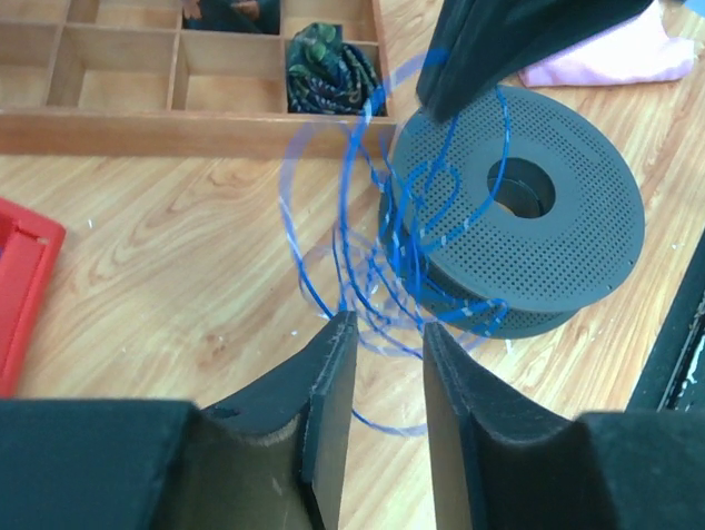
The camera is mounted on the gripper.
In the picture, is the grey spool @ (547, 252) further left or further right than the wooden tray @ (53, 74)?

right

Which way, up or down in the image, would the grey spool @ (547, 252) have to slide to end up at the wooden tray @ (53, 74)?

up

